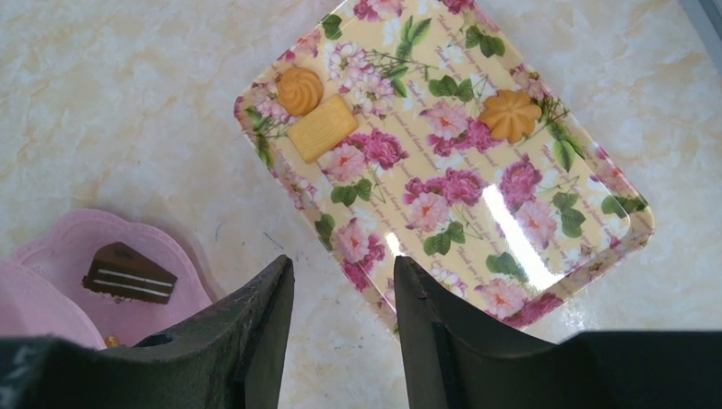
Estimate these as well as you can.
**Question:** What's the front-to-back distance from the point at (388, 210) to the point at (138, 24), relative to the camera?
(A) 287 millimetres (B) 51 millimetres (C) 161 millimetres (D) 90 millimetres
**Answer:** (B)

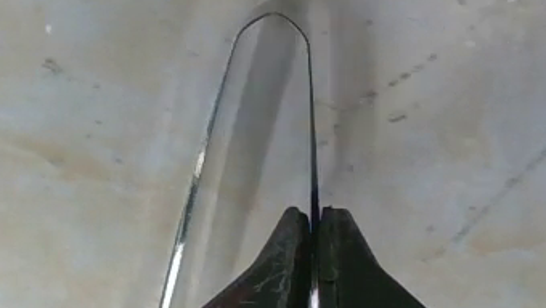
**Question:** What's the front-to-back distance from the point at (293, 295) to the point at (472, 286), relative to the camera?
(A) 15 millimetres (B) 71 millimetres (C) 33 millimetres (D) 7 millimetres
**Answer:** (B)

